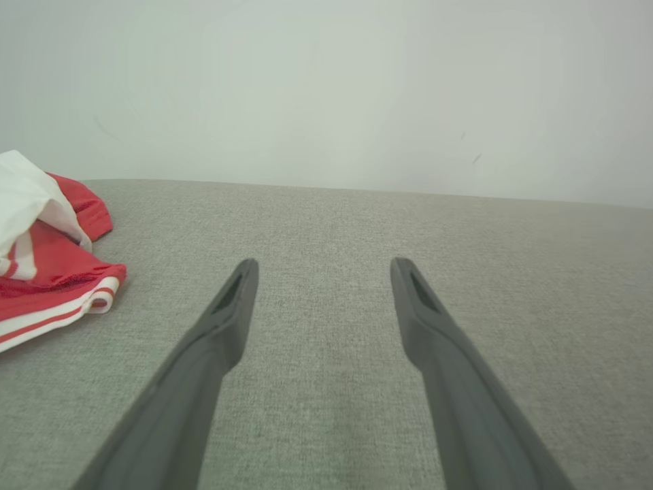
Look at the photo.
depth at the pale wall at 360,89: 48.0 centimetres
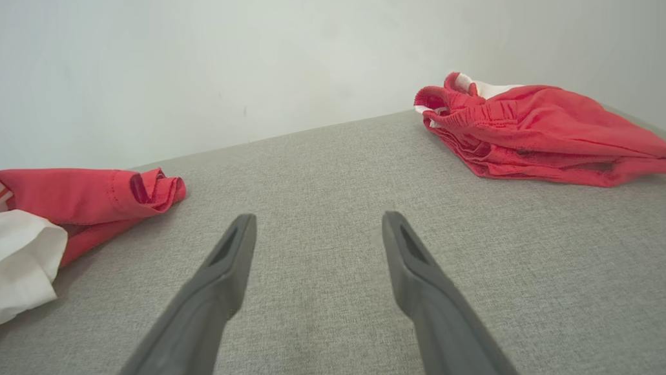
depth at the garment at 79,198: 23.0 centimetres
